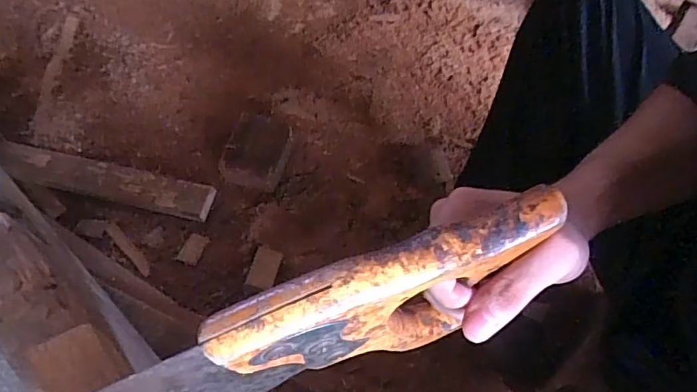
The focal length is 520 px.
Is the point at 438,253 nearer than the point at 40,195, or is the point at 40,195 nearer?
the point at 438,253

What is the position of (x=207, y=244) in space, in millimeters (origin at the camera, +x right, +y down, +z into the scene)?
(-218, 75, 807)

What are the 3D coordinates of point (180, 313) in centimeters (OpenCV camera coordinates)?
(-23.5, 16.5, 73.3)

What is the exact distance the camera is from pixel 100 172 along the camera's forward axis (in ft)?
2.797

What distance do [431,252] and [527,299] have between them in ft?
0.195

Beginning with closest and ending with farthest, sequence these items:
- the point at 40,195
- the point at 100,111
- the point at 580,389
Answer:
the point at 580,389, the point at 40,195, the point at 100,111

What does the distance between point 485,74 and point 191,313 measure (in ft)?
2.128

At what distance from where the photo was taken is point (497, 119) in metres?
0.685

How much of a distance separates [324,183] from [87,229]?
1.273ft

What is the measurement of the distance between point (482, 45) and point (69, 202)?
77.8cm

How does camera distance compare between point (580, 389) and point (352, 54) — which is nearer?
point (580, 389)

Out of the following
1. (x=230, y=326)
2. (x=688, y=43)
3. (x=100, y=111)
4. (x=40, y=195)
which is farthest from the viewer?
(x=100, y=111)

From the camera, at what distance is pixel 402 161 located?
2.889 feet

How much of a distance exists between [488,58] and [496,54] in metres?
0.018

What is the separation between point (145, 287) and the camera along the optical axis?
0.763 meters

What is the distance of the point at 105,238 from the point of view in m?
0.818

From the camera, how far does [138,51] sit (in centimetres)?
105.6

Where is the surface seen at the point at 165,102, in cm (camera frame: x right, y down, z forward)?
(-34.6, -17.7, 98.8)

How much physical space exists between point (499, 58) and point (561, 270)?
799 millimetres

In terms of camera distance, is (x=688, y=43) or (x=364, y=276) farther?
(x=688, y=43)

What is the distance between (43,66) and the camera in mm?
1004

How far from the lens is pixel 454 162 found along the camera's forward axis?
2.874ft

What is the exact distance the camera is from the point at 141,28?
1.095 meters
